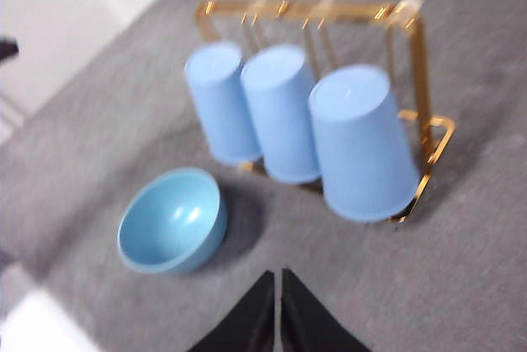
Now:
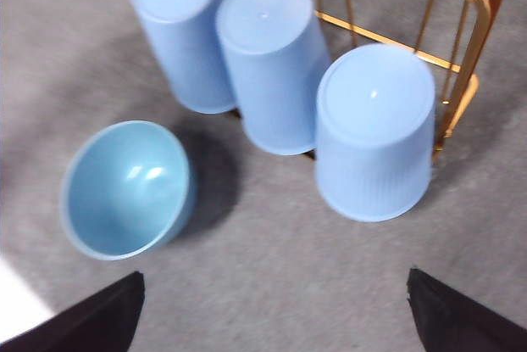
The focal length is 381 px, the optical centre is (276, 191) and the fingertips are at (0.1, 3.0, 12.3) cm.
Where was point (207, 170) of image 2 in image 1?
[236, 213]
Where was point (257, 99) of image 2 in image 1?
[271, 128]
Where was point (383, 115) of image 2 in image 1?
[356, 100]
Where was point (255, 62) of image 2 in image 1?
[267, 95]
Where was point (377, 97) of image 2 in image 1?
[351, 92]
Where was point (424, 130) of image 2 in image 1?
[386, 106]
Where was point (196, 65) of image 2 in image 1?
[229, 119]
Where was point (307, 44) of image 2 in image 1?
[303, 80]
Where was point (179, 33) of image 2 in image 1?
[216, 88]
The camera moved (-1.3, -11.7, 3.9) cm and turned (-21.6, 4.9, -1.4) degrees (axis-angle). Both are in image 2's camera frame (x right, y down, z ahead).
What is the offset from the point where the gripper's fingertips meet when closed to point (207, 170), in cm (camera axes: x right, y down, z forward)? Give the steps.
In image 1: (236, 213)
Lens distortion: small
Corrected for the turn = (236, 213) rotated by (21.6, -4.9, 1.4) degrees = (201, 63)
Disparity in y = 63 - 170 = -107 px
Pixels from centre = 63 - 191 = -128 px
Depth = (focal length * move down - pixels from centre * move ahead) / disparity = (381 * (-11.7) - (-128) * 3.9) / (-107) = (-4457.7 - (-499.2)) / (-107) = -3958.5 / (-107) = 37.0 cm
Right of the camera = (x - centre x) * depth / focal length = (207 - 276) * 37.0 / 381 = -6.7 cm
Down from the camera = (y - centre y) * depth / focal length = (170 - 191) * 37.0 / 381 = -2.0 cm
Offset = (right, down, depth) - fingertips = (-6.7, -2.0, 37.0) - (0.1, 3.0, 12.3) = (-6.8, -5.0, 24.7) cm
Between the fingers? no
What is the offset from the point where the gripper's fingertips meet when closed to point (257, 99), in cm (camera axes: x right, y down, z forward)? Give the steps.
In image 1: (271, 128)
Lens distortion: small
Corrected for the turn = (271, 128) rotated by (21.6, -4.9, 1.4) degrees = (238, -39)
Disparity in y = -39 - 99 = -138 px
Pixels from centre = -39 - 191 = -230 px
Depth = (focal length * move down - pixels from centre * move ahead) / disparity = (381 * (-11.7) - (-230) * 3.9) / (-138) = (-4457.7 - (-897)) / (-138) = -3560.7 / (-138) = 25.8 cm
Right of the camera = (x - centre x) * depth / focal length = (257 - 276) * 25.8 / 381 = -1.3 cm
Down from the camera = (y - centre y) * depth / focal length = (99 - 191) * 25.8 / 381 = -6.2 cm
Offset = (right, down, depth) - fingertips = (-1.3, -6.2, 25.8) - (0.1, 3.0, 12.3) = (-1.4, -9.2, 13.5) cm
Between the fingers? no
